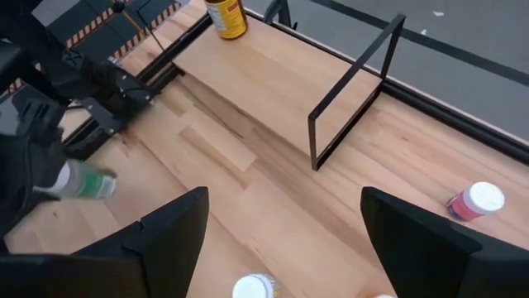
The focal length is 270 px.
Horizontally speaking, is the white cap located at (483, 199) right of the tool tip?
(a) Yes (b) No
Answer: a
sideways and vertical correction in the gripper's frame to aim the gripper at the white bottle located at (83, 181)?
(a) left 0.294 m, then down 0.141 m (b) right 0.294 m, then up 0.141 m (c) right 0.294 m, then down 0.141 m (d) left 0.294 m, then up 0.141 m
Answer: a
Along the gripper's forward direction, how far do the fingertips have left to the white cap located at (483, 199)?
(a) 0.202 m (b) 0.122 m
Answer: a
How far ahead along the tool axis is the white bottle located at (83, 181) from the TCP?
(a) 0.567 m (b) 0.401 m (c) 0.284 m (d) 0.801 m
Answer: c
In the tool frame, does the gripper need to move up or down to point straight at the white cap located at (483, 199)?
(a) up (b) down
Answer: b
